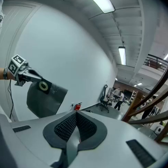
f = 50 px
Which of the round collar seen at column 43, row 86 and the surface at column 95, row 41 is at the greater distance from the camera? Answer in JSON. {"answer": "surface at column 95, row 41"}
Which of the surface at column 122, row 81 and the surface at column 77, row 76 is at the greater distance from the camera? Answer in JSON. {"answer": "surface at column 122, row 81"}
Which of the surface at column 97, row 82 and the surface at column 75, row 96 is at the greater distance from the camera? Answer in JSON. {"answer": "surface at column 97, row 82"}
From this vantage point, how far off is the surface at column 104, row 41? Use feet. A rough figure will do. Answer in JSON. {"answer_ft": 5}
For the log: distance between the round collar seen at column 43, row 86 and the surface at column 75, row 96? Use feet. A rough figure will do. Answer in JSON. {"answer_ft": 4}
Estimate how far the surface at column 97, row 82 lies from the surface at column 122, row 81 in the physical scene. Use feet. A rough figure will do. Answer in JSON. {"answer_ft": 17}
